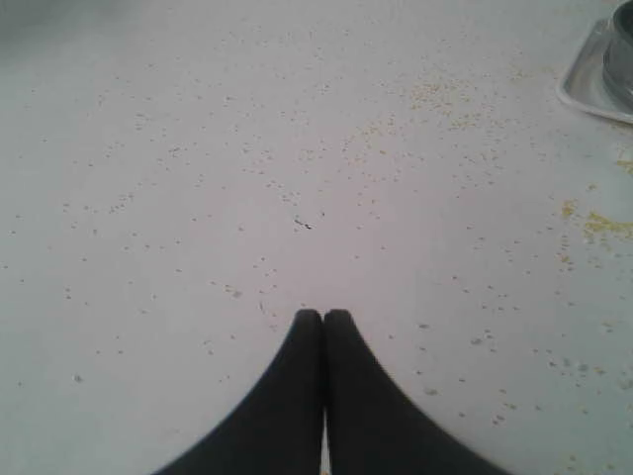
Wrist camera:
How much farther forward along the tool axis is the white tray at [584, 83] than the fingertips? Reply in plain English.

0.347 meters ahead.

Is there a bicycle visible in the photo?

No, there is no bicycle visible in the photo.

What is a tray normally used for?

A tray is normally used for holding or carrying items.

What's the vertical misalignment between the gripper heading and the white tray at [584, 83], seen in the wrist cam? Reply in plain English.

Roughly 0.029 meters up.

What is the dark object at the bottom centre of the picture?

The gripper's jaws

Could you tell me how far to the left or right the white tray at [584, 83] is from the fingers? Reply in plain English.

0.236 meters right, roughly.

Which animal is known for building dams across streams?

The beaver is known for building dams across streams.

